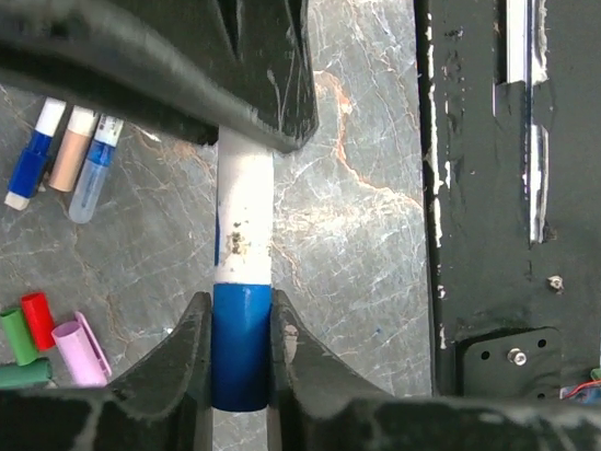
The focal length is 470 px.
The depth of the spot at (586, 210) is 317 mm.
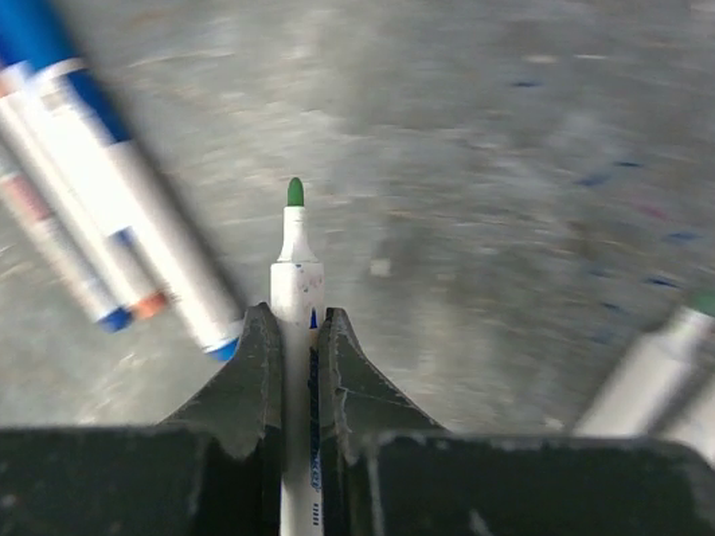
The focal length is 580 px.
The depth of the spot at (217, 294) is 199 mm.
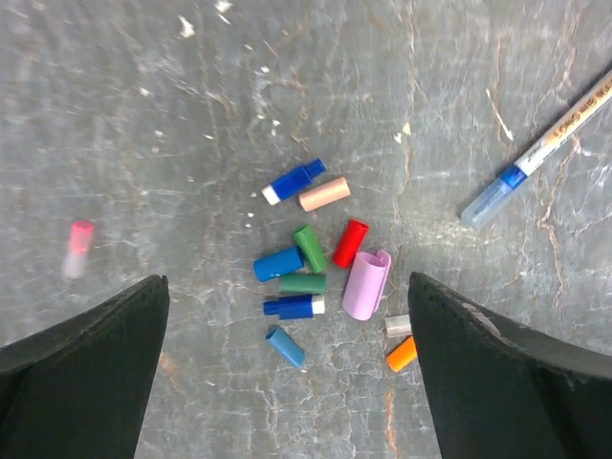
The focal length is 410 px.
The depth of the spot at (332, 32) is 237 mm.
